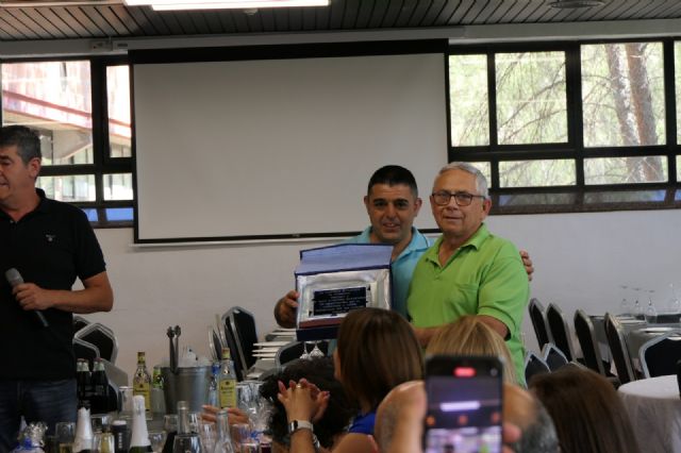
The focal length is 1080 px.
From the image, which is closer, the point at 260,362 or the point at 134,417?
the point at 134,417

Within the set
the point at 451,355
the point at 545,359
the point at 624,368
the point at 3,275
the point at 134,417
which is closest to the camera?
the point at 451,355

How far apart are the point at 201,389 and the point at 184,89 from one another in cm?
576

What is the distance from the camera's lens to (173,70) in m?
9.14

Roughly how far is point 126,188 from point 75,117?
764mm

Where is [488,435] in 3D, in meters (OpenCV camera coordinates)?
(0.11, 0.15, 0.79)

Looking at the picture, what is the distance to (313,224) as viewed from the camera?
9070 mm

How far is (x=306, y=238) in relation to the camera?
9.05 metres

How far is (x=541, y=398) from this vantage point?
1850mm

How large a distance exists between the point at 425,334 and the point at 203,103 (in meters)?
6.35

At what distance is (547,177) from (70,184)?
4125 millimetres

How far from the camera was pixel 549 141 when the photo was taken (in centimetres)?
933

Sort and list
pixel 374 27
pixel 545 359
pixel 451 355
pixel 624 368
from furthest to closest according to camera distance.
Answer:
pixel 374 27 → pixel 624 368 → pixel 545 359 → pixel 451 355

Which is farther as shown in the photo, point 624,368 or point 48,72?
point 48,72

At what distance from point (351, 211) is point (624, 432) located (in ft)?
23.5

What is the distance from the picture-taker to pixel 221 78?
9164 mm

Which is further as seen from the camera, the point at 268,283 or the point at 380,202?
the point at 268,283

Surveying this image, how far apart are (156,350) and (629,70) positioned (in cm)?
472

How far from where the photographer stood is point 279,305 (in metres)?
3.59

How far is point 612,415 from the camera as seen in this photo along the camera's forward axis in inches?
75.0

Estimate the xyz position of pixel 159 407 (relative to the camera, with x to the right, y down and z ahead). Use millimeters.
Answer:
(-676, 676, 4027)

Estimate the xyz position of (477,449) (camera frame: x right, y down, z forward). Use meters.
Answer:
(0.10, 0.16, 0.78)

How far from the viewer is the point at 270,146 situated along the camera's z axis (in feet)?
30.0
